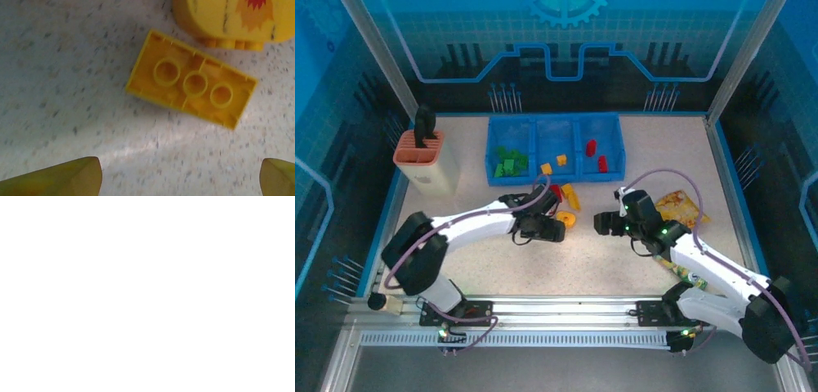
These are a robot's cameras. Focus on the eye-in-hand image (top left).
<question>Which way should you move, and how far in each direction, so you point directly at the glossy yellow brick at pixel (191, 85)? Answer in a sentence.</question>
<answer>Aiming the tool tip at the glossy yellow brick at pixel (191, 85) without moving forward requires 0.2 in to the right and 1.0 in up.</answer>
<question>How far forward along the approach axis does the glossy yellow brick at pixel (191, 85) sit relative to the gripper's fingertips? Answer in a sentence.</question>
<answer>Along the tool axis, the glossy yellow brick at pixel (191, 85) sits beyond the tool tip by 1.3 in.</answer>
